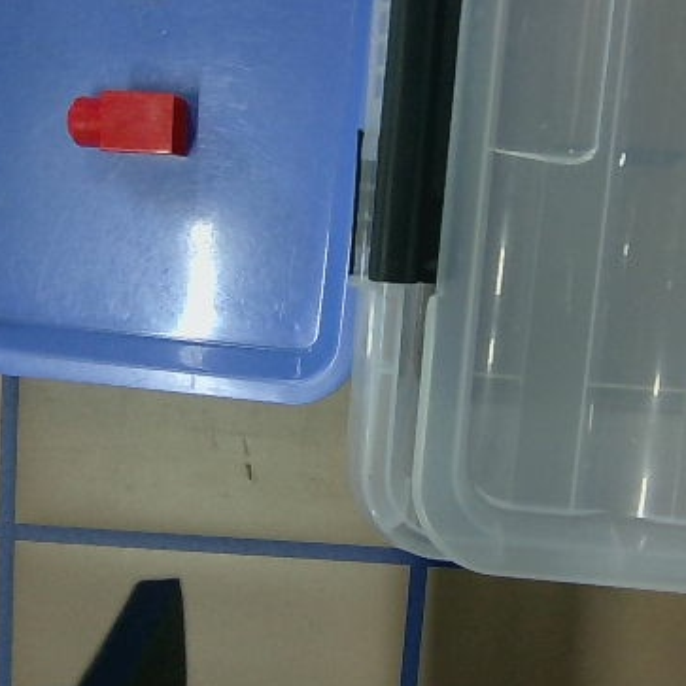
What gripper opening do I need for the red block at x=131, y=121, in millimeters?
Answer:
33
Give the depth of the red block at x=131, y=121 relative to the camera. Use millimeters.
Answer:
457
